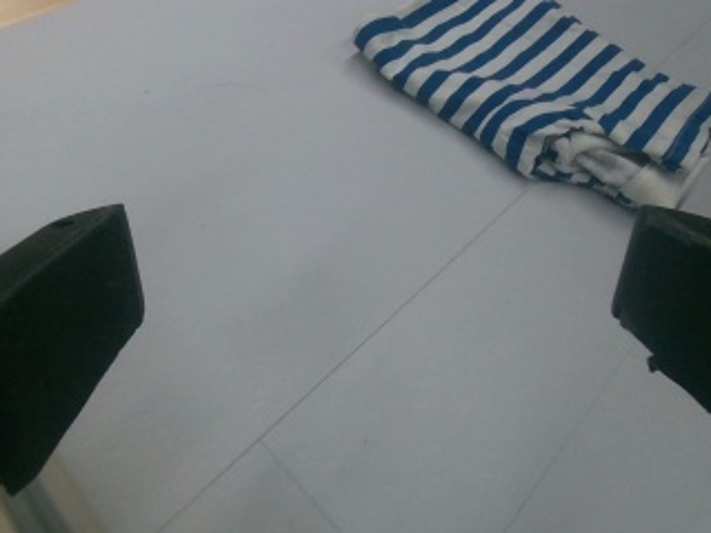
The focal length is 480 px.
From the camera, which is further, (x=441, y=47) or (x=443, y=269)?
(x=441, y=47)

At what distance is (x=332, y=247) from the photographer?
0.244m

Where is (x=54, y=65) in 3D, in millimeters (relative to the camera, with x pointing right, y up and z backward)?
(-182, 122, -285)

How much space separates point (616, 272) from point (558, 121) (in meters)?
0.087

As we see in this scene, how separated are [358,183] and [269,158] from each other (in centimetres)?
5.1

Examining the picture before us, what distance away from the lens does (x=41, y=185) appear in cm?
24.0

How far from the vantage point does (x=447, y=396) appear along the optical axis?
8.36 inches

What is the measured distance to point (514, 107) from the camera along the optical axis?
0.275m

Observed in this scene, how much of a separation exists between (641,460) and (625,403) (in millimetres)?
25

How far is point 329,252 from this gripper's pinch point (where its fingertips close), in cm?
13.5

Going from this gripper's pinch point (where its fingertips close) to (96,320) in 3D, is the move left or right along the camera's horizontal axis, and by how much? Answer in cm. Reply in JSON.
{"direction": "left", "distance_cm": 4.2}

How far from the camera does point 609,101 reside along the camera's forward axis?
0.984ft

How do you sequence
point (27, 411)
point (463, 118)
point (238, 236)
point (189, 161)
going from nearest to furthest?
point (27, 411)
point (238, 236)
point (189, 161)
point (463, 118)

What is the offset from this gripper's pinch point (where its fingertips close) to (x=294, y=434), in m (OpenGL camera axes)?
(-0.027, -0.073, -0.087)

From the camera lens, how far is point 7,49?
0.287 m

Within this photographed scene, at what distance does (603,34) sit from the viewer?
0.373 m

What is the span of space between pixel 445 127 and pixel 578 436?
187mm

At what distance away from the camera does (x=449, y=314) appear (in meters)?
0.233

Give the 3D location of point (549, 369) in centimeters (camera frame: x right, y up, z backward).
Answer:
(9.0, -4.8, -22.5)

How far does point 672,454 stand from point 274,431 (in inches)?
6.81

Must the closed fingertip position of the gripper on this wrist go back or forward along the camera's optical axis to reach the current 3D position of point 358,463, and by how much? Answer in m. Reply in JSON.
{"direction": "forward", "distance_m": 0.085}

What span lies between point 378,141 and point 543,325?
0.453 ft

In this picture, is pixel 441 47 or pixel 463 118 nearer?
pixel 463 118

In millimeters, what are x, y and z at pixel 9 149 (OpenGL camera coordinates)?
(-182, 62, -249)

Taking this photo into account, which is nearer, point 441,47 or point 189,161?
point 189,161

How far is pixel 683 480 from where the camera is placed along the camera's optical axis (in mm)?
207

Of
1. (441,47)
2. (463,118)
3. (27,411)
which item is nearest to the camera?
(27,411)
